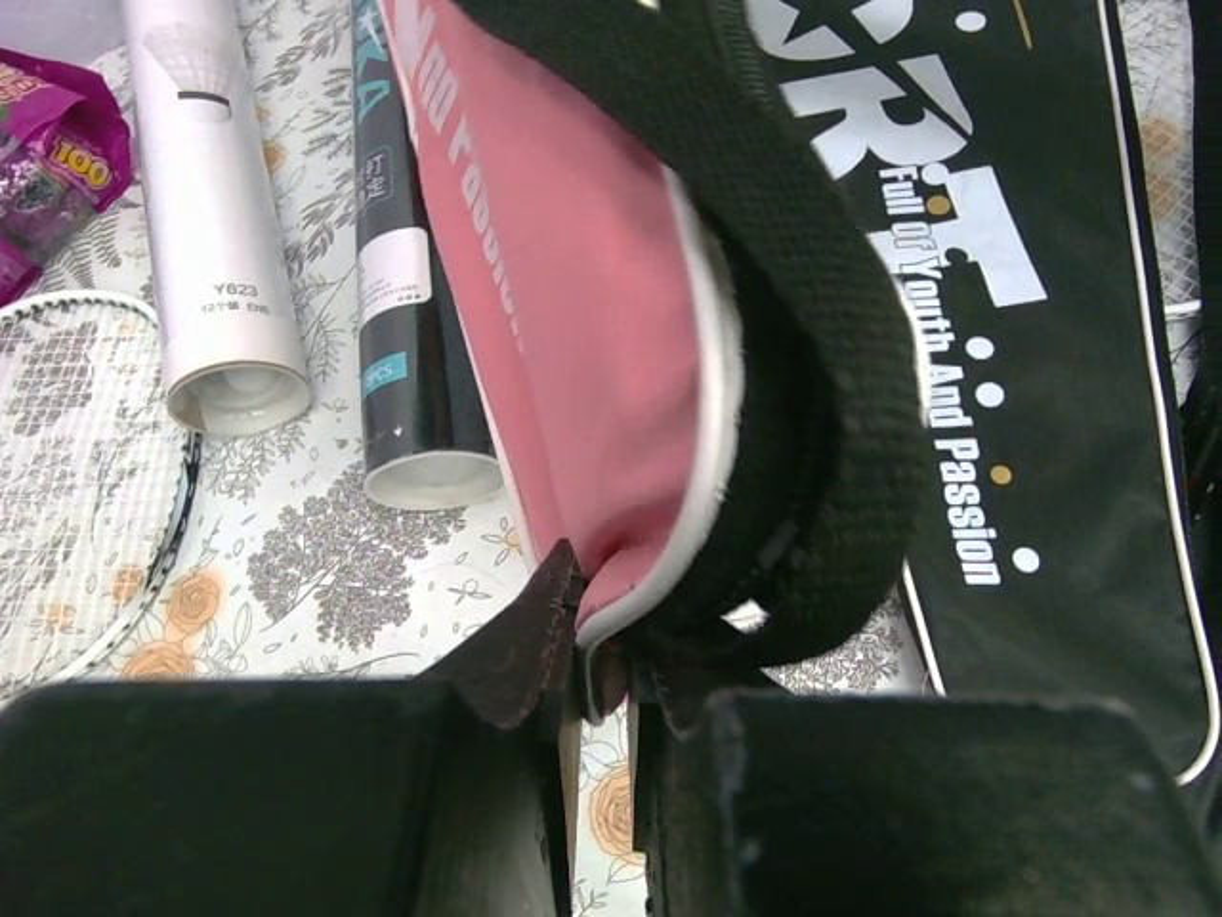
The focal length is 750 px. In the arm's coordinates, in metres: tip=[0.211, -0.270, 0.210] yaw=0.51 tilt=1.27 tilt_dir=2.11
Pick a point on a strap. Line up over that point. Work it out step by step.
Strap: at (766, 191)
Where the gripper would land: (604, 562)
Error right in the image ≈ 0.027 m
Error up in the image ≈ 0.017 m
Image right, in the arm's axes = (cos(yaw), sin(yaw)) = (cos(0.51), sin(0.51)) = (0.873, 0.488)
Image up, in the arm's axes = (-sin(yaw), cos(yaw)) = (-0.488, 0.873)
Move = error right * image right + error up * image up = 0.027 * (0.873, 0.488) + 0.017 * (-0.488, 0.873) = (0.015, 0.028) m
Goal = tip + move = (0.211, -0.270) + (0.015, 0.028) = (0.226, -0.242) m
Length of the move = sqrt(0.015^2 + 0.028^2) = 0.032 m
Lined up already (within 0.02 m)? 0.032 >= 0.02, so no
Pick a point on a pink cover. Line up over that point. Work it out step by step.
Pink cover: at (548, 205)
Where the gripper would land: (604, 562)
Error right in the image ≈ -0.004 m
Error up in the image ≈ 0.044 m
Image right, in the arm's axes = (cos(yaw), sin(yaw)) = (cos(0.51), sin(0.51)) = (0.873, 0.488)
Image up, in the arm's axes = (-sin(yaw), cos(yaw)) = (-0.488, 0.873)
Move = error right * image right + error up * image up = -0.004 * (0.873, 0.488) + 0.044 * (-0.488, 0.873) = (-0.025, 0.036) m
Goal = tip + move = (0.211, -0.270) + (-0.025, 0.036) = (0.186, -0.234) m
Length of the move = sqrt((-0.025)^2 + 0.036^2) = 0.044 m
Lined up already (within 0.02 m)? 0.044 >= 0.02, so no
